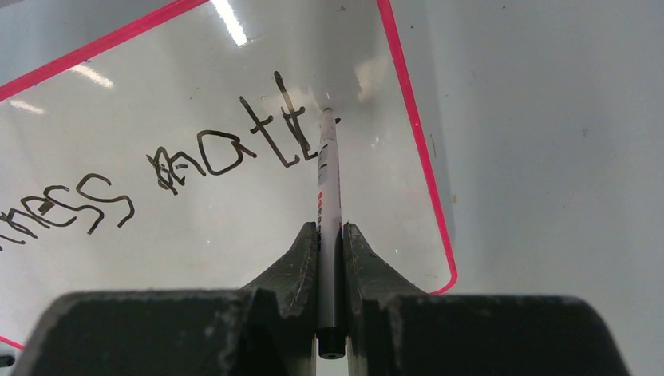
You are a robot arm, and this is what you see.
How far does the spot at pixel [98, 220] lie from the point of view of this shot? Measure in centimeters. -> 23.5 cm
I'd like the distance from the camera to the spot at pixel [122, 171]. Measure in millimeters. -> 211 mm
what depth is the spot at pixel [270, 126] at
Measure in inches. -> 7.9 in
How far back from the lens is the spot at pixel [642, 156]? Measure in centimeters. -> 30.8 cm
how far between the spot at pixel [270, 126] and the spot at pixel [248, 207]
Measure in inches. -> 2.6 in
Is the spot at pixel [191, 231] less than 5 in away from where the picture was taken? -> No
